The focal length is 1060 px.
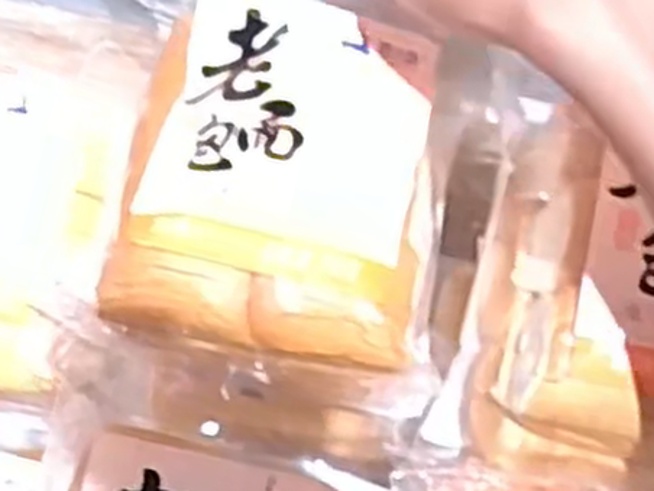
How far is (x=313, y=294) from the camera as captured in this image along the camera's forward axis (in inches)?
16.97

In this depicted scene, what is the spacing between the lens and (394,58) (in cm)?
48.6

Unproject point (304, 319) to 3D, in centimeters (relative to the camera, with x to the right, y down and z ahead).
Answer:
(-0.9, 3.0, 43.3)

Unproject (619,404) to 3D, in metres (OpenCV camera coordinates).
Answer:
(0.114, 0.062, 0.419)

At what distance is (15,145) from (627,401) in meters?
0.348

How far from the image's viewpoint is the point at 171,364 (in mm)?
563

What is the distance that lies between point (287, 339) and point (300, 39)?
0.136m

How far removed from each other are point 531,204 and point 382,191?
8.1cm

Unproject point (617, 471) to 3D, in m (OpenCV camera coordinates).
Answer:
(0.122, 0.095, 0.451)

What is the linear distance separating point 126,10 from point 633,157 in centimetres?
37.8

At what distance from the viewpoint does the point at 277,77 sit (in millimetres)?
463

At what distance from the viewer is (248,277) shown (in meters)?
0.438

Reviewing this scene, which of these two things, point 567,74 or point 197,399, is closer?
point 567,74

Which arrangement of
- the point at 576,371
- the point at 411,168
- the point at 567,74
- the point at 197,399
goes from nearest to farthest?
the point at 567,74, the point at 576,371, the point at 411,168, the point at 197,399

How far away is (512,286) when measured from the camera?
48.3cm

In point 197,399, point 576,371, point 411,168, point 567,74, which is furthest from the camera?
point 197,399

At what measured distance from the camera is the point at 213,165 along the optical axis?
448 mm

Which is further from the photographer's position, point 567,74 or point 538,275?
point 538,275

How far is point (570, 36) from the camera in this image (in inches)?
13.86

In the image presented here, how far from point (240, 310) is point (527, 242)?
13.6 centimetres

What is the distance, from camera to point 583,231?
0.443 meters

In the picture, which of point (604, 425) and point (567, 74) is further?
point (604, 425)

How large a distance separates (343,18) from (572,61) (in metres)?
0.163
